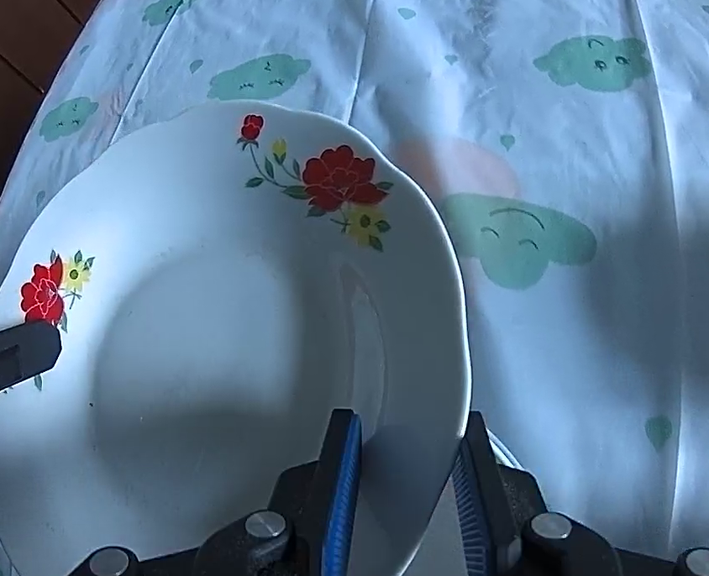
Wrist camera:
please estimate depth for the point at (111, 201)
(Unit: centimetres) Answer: Estimated at 17.4 cm.
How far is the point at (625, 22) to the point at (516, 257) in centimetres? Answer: Somewhere around 17.0 cm.
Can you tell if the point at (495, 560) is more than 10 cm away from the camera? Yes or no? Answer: No
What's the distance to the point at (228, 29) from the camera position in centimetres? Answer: About 33.5 cm from the camera.
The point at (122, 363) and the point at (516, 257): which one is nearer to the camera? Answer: The point at (122, 363) sits closer.
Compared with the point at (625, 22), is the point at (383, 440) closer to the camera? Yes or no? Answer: Yes
